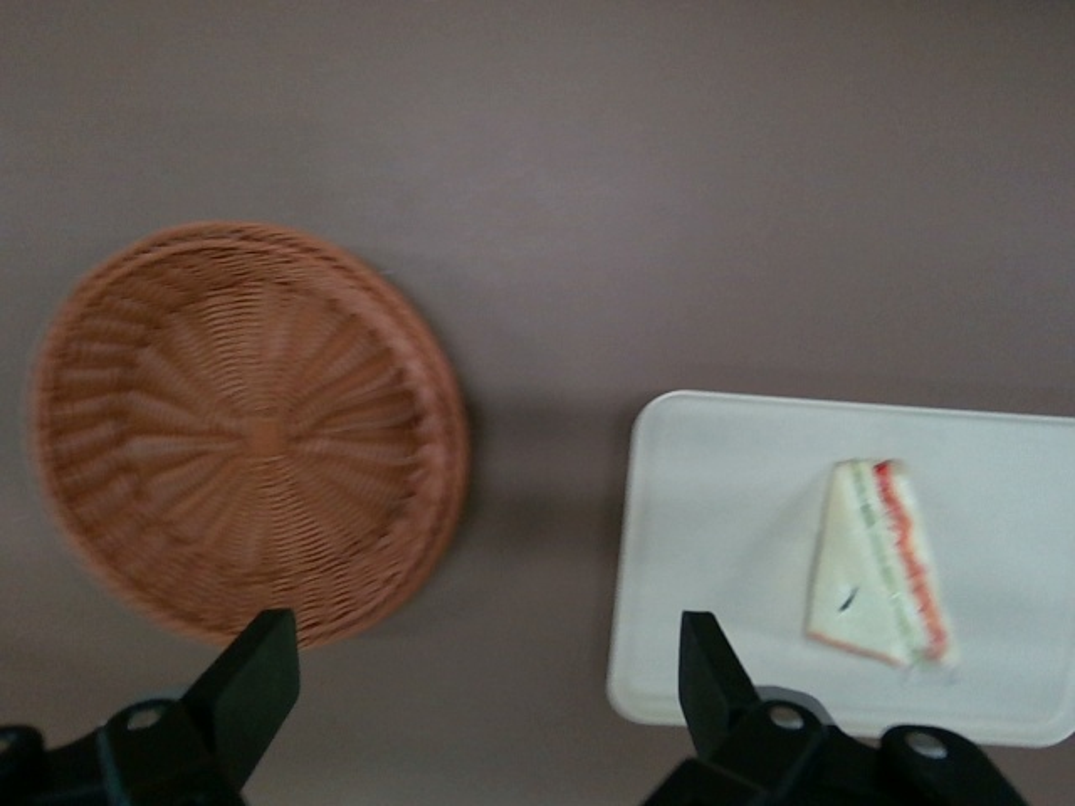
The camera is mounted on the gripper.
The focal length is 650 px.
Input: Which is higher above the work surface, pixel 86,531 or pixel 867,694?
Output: Pixel 86,531.
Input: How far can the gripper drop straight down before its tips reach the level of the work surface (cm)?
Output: 31.5 centimetres.
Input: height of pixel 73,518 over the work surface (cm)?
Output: 4.7 centimetres.
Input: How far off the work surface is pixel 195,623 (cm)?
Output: 4.8 centimetres.
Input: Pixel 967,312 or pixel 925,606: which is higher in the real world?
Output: Pixel 925,606.
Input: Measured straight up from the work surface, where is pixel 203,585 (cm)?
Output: 2.6 centimetres.
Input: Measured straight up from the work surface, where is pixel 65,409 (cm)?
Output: 4.1 centimetres.
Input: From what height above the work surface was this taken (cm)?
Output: 46.6 centimetres.
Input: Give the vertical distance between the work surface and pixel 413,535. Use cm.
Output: 3.3 centimetres.
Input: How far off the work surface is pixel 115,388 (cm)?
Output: 1.6 centimetres.
